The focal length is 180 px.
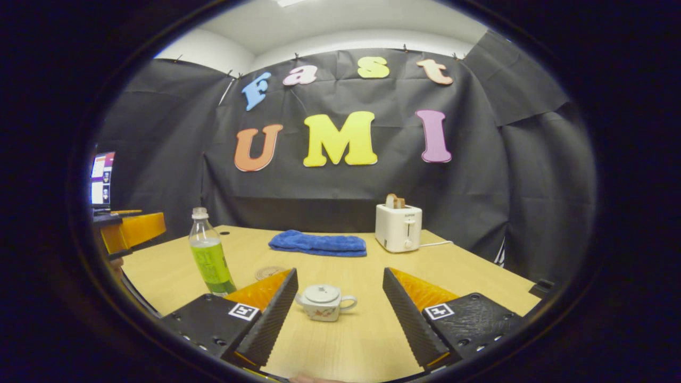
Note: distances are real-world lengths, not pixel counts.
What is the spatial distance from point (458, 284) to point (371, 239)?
0.456 metres

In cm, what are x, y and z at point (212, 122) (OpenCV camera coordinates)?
(-98.7, -63.2, 87.4)

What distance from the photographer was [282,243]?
557mm

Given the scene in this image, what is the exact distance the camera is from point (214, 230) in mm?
225

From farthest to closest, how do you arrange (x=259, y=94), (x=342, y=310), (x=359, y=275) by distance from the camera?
1. (x=259, y=94)
2. (x=359, y=275)
3. (x=342, y=310)

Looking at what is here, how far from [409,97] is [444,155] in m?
0.404

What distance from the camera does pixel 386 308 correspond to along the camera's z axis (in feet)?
0.798

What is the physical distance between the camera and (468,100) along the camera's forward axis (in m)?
0.620

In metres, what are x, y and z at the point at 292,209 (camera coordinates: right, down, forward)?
(-0.251, 0.073, 0.811)

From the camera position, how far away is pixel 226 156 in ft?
2.844

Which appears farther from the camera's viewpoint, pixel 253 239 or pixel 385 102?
pixel 385 102

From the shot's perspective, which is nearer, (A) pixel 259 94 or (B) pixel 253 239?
(B) pixel 253 239

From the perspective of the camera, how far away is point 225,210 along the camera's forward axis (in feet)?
2.889

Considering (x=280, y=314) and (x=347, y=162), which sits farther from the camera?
(x=347, y=162)

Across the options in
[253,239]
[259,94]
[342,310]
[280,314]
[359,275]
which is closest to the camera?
[280,314]

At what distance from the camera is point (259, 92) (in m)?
0.880

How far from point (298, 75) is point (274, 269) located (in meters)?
1.238

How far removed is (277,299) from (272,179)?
2.720ft

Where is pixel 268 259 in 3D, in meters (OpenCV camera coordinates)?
(-0.232, 0.225, 0.460)

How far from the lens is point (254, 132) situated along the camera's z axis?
0.868 m

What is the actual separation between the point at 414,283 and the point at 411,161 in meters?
0.711

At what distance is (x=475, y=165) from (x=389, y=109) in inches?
21.77

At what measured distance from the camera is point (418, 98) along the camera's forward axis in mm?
702
